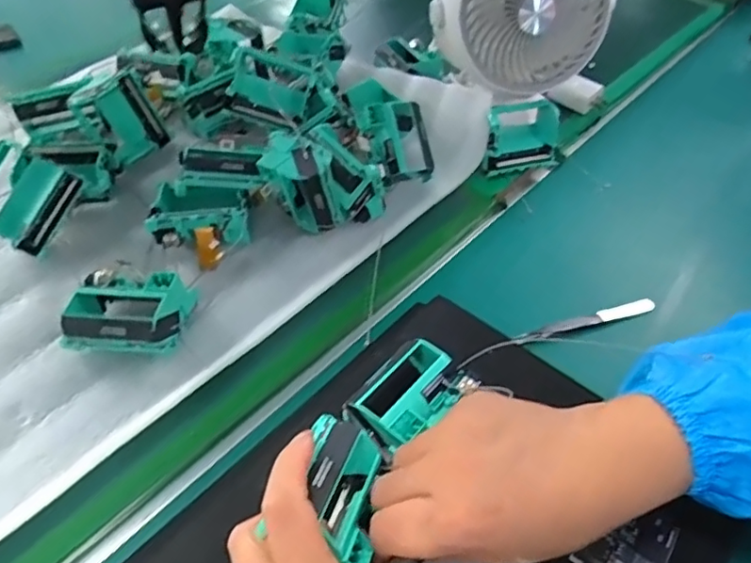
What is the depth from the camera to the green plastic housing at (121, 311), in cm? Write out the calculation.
Opposite edges: (66, 305), (192, 311)
Physical span parallel to the image plane ≈ 8.4 cm
Apparent span = √((192 - 66)² + (311 - 305)²) = 126 px
Focal length ≈ 590 px
Depth = focal length × physical span / apparent span = 590 × 8.4 / 126 = 39.3 cm
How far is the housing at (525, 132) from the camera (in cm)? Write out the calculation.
Opposite edges: (520, 101), (520, 172)
Physical span parallel to the image plane ≈ 6.6 cm
Apparent span = 172 - 101 = 71 px
Depth = focal length × physical span / apparent span = 590 × 6.6 / 71 = 54.8 cm
